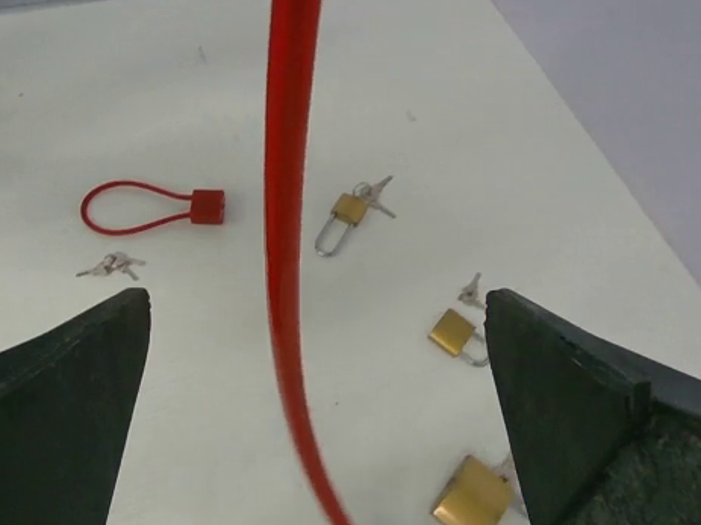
**Is the surface at <470, 487> or the surface at <415, 146> the nearer one?**
The surface at <470, 487>.

**So how far away from us is the surface at <365, 76> in this picture?**
712 millimeters.

**Estimate the real-world distance between the surface at <185, 267> and the surface at <415, 146>.**
290 millimeters.

**Please report the distance between the lens and the surface at <570, 268>.**
622 millimeters.

**Which has the larger distance to the camera, the surface at <401, 2> or the surface at <438, 136>?**
The surface at <401, 2>.

**How far away from the viewer does the surface at <185, 267> sit?**
557 millimeters.

